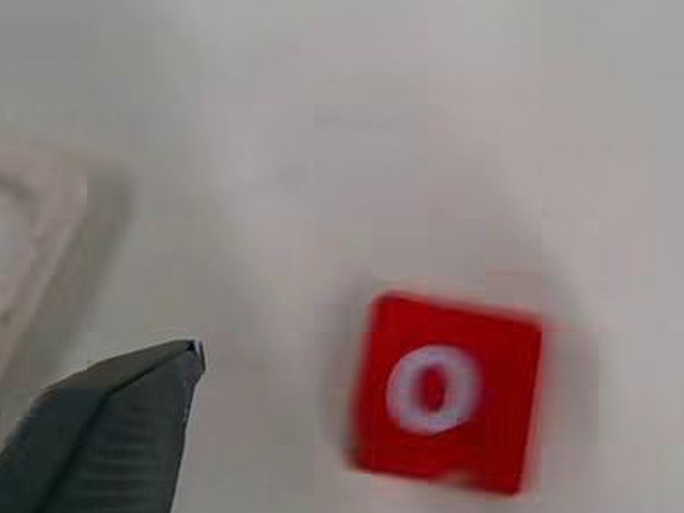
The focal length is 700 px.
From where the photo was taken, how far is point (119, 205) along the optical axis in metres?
0.16

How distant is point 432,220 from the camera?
0.499 feet

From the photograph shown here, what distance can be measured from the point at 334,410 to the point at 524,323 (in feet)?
0.14

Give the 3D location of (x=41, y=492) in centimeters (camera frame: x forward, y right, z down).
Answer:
(6.3, -2.6, 2.1)

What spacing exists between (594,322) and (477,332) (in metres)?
0.03

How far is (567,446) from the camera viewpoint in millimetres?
130

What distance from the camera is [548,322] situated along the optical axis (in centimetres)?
13.9

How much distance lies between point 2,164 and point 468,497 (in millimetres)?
126

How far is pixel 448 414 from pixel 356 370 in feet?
0.07

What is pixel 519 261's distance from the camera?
145mm

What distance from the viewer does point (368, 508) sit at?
13.1 cm

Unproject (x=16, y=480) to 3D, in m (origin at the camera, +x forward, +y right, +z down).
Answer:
(0.064, -0.029, 0.020)

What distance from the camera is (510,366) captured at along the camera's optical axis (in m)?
0.13

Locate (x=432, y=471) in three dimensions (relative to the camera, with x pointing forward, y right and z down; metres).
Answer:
(0.130, 0.017, 0.041)

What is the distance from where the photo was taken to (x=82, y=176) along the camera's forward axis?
0.544 feet

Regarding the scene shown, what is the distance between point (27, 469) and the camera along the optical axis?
2.58 inches

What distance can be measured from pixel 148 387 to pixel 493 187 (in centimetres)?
9.4
